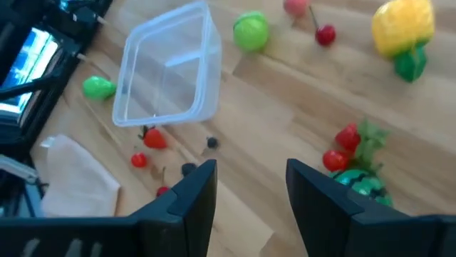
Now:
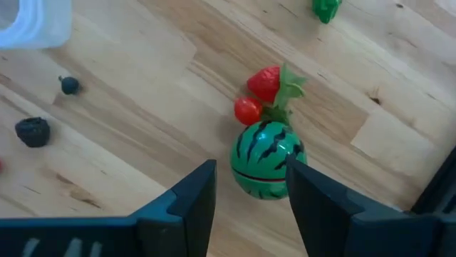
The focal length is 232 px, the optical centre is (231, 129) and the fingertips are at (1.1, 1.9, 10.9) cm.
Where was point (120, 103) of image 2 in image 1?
[240, 155]
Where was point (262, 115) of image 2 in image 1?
[350, 165]
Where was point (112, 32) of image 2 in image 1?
[239, 108]
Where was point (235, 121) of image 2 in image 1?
[324, 169]
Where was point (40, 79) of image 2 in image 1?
[197, 139]
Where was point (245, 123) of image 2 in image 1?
[331, 170]
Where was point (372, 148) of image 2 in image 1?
out of view
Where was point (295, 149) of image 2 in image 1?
[373, 191]
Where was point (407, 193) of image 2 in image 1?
out of view
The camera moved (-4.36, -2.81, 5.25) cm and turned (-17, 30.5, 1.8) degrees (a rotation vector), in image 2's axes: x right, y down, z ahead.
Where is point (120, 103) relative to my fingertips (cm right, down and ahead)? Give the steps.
Same point in image 1: (240, 155)
Lens distortion: small
Corrected for the turn = (240, 155) rotated by (17, -30.5, -1.8) degrees = (104, 84)
Disparity in y = 84 - 103 = -19 px
Pixels from centre = 84 - 129 = -45 px
Depth = (focal length × move down - pixels from centre × move ahead) / disparity = (232 × (-2.81) - (-45) × 5.25) / (-19) = (-651.92 - (-236.25)) / (-19) = -415.67 / (-19) = 21.9 cm
Right of the camera = (x - centre x) × depth / focal length = (120 - 231) × 21.9 / 232 = -10.5 cm
Down from the camera = (y - centre y) × depth / focal length = (103 - 129) × 21.9 / 232 = -2.5 cm
Offset = (right, down, depth) - fingertips = (-10.5, -2.5, 21.9) - (1.1, 1.9, 10.9) = (-11.6, -4.4, 11.0) cm
Between the fingers? no
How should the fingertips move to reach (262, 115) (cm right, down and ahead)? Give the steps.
Same point in image 1: (350, 165)
Lens distortion: small
Corrected for the turn = (350, 165) rotated by (17, -30.5, -1.8) degrees = (217, 92)
Disparity in x = 217 - 262 = -45 px
Pixels from centre = 217 - 231 = -14 px
Depth = (focal length × move right - pixels from centre × move ahead) / disparity = (232 × (-4.36) - (-14) × 5.25) / (-45) = (-1011.52 - (-73.5)) / (-45) = -938.02 / (-45) = 20.8 cm
Right of the camera = (x - centre x) × depth / focal length = (262 - 231) × 20.8 / 232 = 2.8 cm
Down from the camera = (y - centre y) × depth / focal length = (115 - 129) × 20.8 / 232 = -1.3 cm
Offset = (right, down, depth) - fingertips = (2.8, -1.3, 20.8) - (1.1, 1.9, 10.9) = (1.7, -3.2, 9.9) cm
Between the fingers? no
